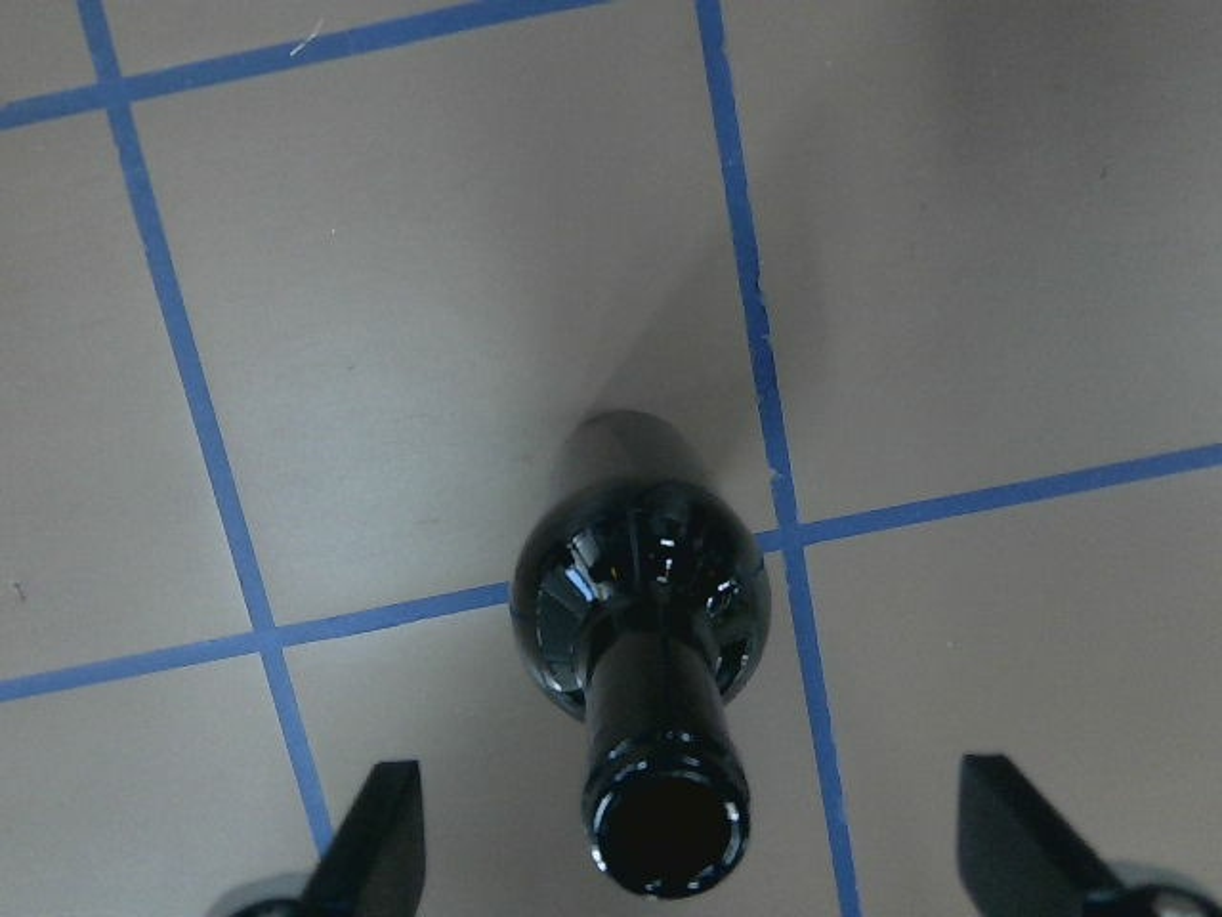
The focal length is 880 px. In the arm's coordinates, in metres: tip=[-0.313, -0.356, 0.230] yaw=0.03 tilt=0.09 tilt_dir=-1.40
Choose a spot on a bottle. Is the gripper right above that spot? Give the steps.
Bottle: pixel (638, 606)
Spot straight below the gripper: (684, 778)
Error right in the picture ≈ -0.006 m
Error up in the picture ≈ 0.012 m
Picture right, in the arm's axes = (cos(yaw), sin(yaw)) = (cos(0.03), sin(0.03)) = (1.000, 0.030)
Picture up, in the arm's axes = (-sin(yaw), cos(yaw)) = (-0.030, 1.000)
Move = error right * picture right + error up * picture up = -0.006 * (1.000, 0.030) + 0.012 * (-0.030, 1.000) = (-0.006, 0.012) m
Goal = tip + move = (-0.313, -0.356) + (-0.006, 0.012) = (-0.319, -0.344) m
Distance to move = sqrt((-0.006)^2 + 0.012^2) = 0.013 m
Lined up (within 0.02 m)? 0.013 < 0.02, so yes
